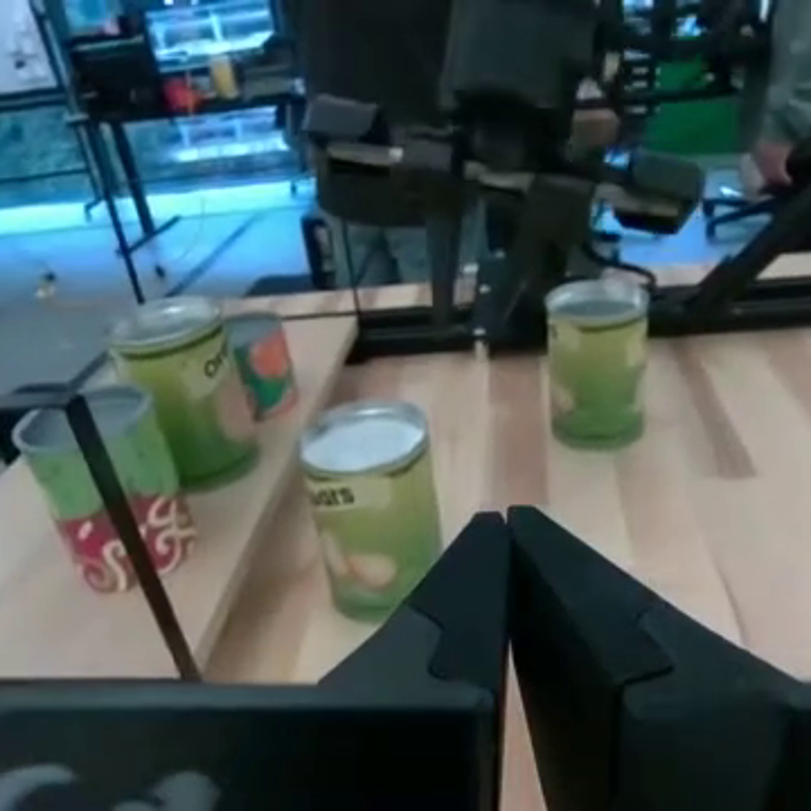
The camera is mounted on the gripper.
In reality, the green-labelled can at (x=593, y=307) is 6.4 cm wide.
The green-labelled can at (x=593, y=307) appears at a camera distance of 47.8 cm.
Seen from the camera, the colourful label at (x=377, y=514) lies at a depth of 34.8 cm.
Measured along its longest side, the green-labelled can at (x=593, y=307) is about 11.4 cm.
